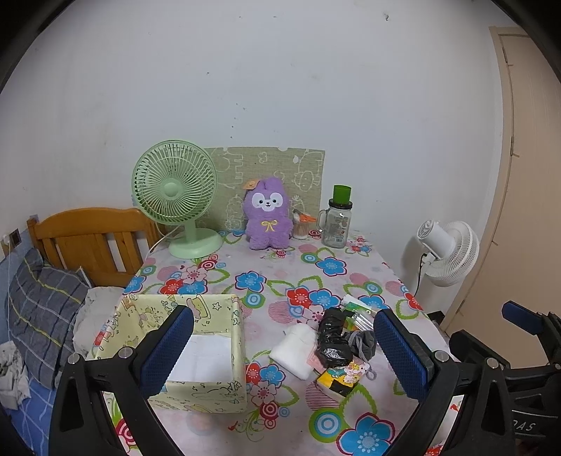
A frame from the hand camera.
**Would someone who claims the green desk fan lies right of the image centre be mistaken?**
yes

**If the purple plush bunny were exchanged with the green desk fan, would the purple plush bunny have to travel leftward in the camera's view?**
yes

**In a camera coordinate system whose z axis points into the scene, would the purple plush bunny sit at a lower z than the green desk fan?**
no

